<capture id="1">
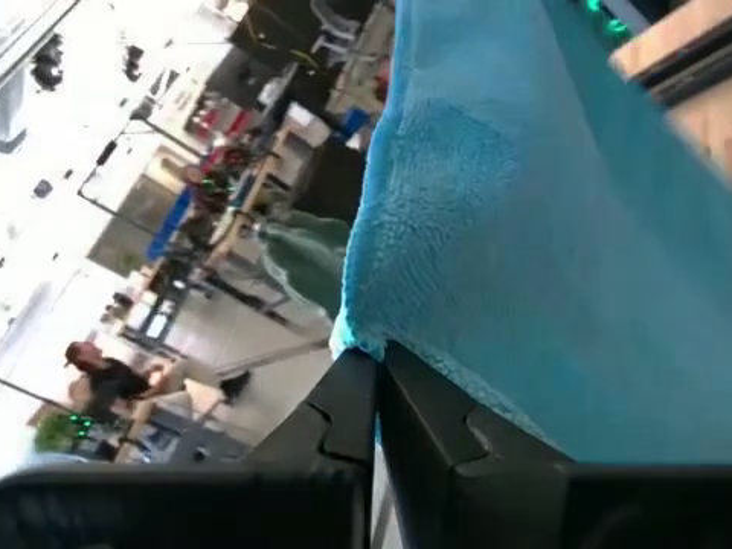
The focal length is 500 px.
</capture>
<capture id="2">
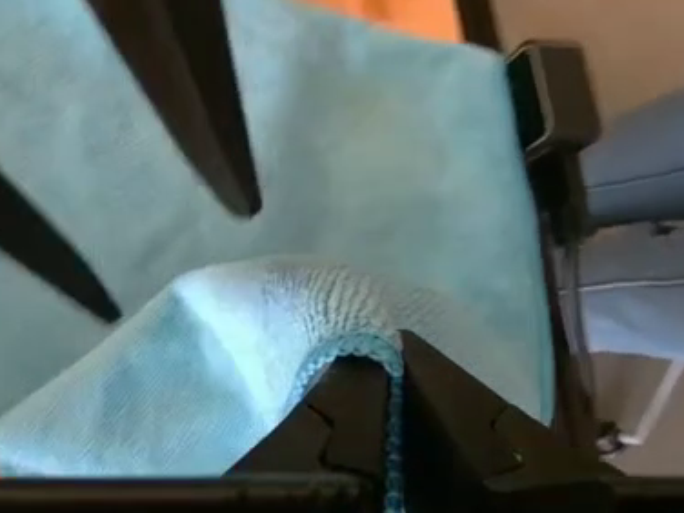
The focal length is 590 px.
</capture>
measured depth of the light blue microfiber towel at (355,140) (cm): 27
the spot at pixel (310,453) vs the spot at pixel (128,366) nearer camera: spot at pixel (310,453)
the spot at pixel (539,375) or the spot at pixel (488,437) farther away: spot at pixel (539,375)
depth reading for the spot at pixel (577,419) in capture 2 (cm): 26
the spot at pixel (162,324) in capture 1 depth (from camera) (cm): 407
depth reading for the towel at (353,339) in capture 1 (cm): 11
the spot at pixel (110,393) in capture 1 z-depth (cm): 317
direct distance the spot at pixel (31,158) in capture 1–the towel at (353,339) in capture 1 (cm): 458
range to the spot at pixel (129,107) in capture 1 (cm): 415
